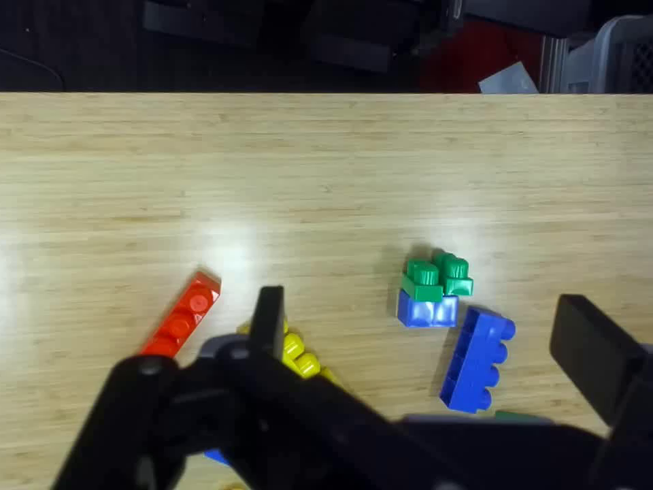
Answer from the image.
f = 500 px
In this image, is the bright-green studded brick located at x=423, y=292 over 30 centimetres away from the camera? Answer: yes
For the log: distance between the bright-green studded brick located at x=423, y=292 and the surface at x=181, y=35? Answer: The direct distance between the bright-green studded brick located at x=423, y=292 and the surface at x=181, y=35 works out to 115.6 centimetres.
Distance from the longer blue brick located at x=475, y=361 to the surface at x=223, y=281? Answer: The segment joining the surface at x=223, y=281 and the longer blue brick located at x=475, y=361 has a length of 31.5 centimetres.
Which object has the greater depth, the longer blue brick located at x=475, y=361 or the surface at x=181, y=35? Answer: Comparing the longer blue brick located at x=475, y=361 with the surface at x=181, y=35, the object at greater depth is the surface at x=181, y=35.
what is distance of the surface at x=223, y=281 to the camera Answer: Relative to the camera, the surface at x=223, y=281 sits at a depth of 57.1 centimetres.
What is the direct line distance between the surface at x=13, y=372 and the surface at x=448, y=215? Answer: The real-world distance between the surface at x=13, y=372 and the surface at x=448, y=215 is approximately 52.4 centimetres.
Looking at this photo, what's the depth of the surface at x=126, y=328? Answer: The camera sees the surface at x=126, y=328 at a depth of 56.5 centimetres.
Any idea how far the surface at x=126, y=328 is from the surface at x=428, y=242? Answer: The real-world distance between the surface at x=126, y=328 and the surface at x=428, y=242 is approximately 36.2 centimetres.
